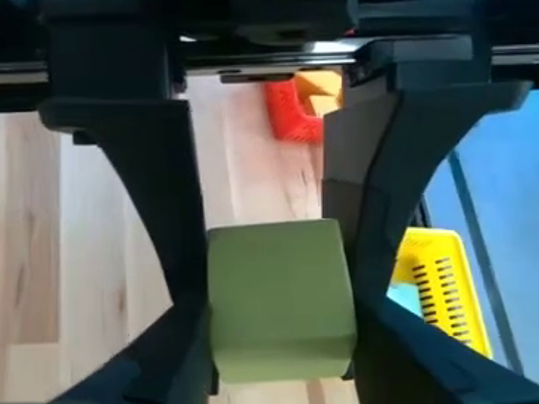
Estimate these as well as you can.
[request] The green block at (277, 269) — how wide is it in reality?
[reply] 2.8 cm.
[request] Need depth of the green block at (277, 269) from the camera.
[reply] 10.1 cm.
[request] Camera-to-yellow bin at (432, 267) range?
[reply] 42.7 cm.
